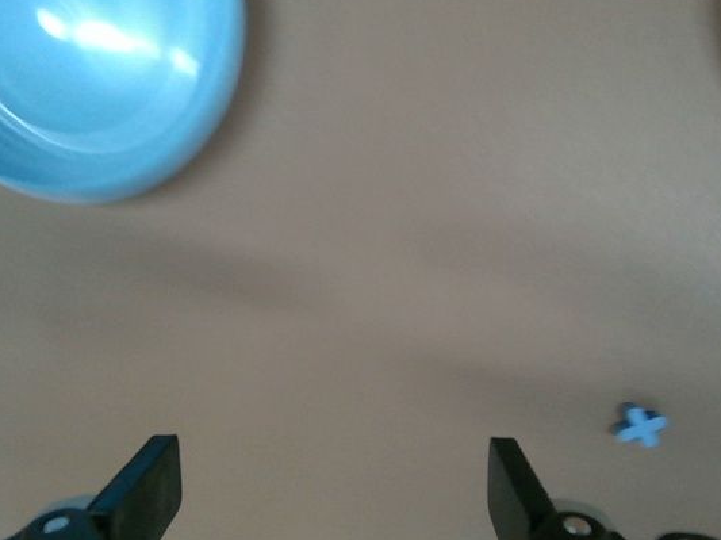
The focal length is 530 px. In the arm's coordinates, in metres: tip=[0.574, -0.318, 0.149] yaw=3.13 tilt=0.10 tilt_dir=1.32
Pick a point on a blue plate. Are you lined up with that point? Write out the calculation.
Blue plate: at (87, 53)
Spot straight below the gripper: (355, 322)
Error right in the picture ≈ -0.146 m
Error up in the picture ≈ 0.159 m
Picture right, in the arm's axes = (cos(yaw), sin(yaw)) = (cos(3.13), sin(3.13)) = (-1.000, 0.012)
Picture up, in the arm's axes = (-sin(yaw), cos(yaw)) = (-0.012, -1.000)
Move = error right · picture right + error up · picture up = -0.146 · (-1.000, 0.012) + 0.159 · (-0.012, -1.000) = (0.144, -0.161) m
New position = tip + move = (0.574, -0.318) + (0.144, -0.161) = (0.718, -0.479) m
Distance to move = √(0.144² + (-0.161)²) = 0.216 m
Lined up (within 0.02 m)? 0.216 ≥ 0.02, so no
